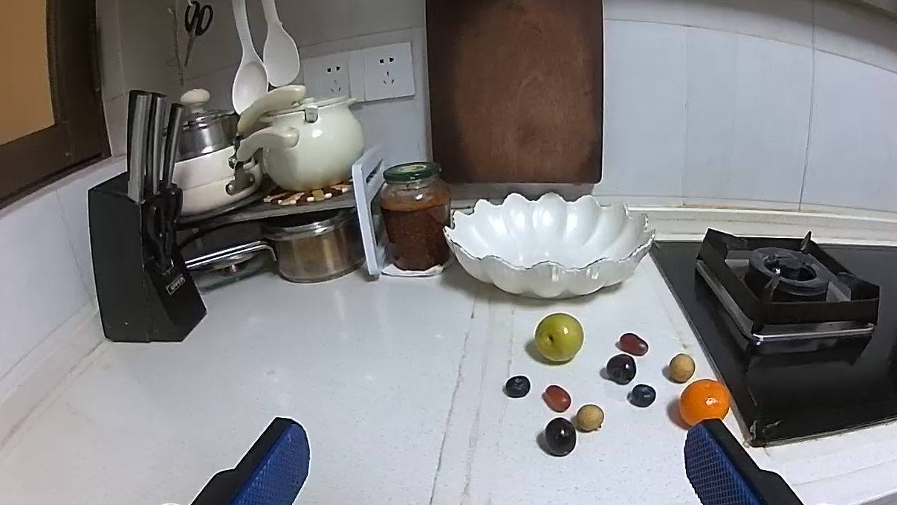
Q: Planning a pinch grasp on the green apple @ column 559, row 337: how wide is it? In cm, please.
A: Approximately 5 cm.
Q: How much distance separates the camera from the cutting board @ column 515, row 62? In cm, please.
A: The camera is 63 cm from the cutting board @ column 515, row 62.
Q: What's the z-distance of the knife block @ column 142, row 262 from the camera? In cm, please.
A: It's roughly 45 cm from the lens.
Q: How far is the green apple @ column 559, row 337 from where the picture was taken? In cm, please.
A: Looks like 43 cm.
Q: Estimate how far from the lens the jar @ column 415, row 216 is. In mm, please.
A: Looks like 612 mm.
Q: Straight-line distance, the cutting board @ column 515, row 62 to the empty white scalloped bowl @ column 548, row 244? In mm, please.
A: I get 288 mm.
